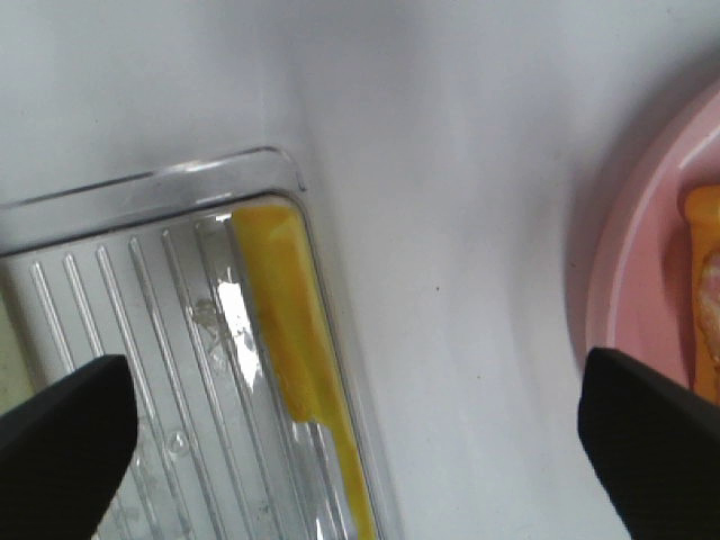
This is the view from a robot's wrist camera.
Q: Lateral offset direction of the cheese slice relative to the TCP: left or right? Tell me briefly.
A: Left, I think.
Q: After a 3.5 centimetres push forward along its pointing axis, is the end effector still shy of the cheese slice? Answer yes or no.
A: Yes
